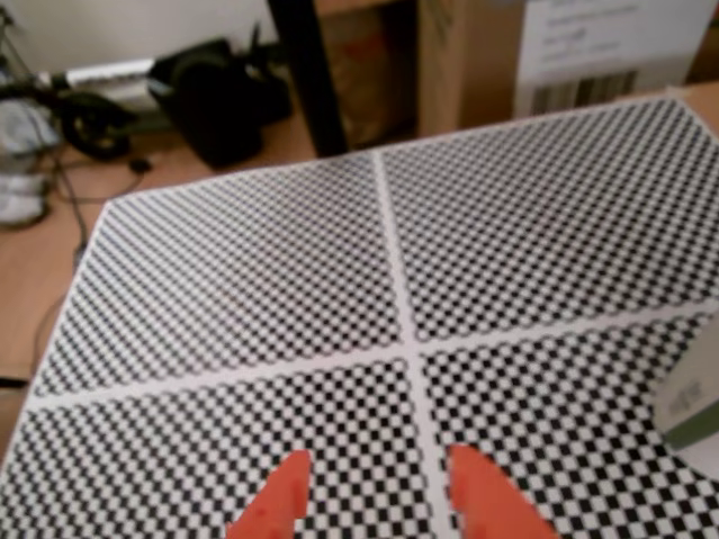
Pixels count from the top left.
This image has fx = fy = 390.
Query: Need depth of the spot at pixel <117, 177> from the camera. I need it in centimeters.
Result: I'd say 145.4 cm.
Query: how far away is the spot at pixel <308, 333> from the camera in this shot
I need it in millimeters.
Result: That's 256 mm.
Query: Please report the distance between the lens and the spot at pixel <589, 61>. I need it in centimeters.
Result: Maybe 47.2 cm.
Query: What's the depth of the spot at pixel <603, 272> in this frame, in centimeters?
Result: 25.7 cm.
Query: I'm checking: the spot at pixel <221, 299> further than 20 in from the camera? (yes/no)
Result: no
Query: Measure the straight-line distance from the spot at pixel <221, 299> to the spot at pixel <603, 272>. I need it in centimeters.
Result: I'd say 25.9 cm.
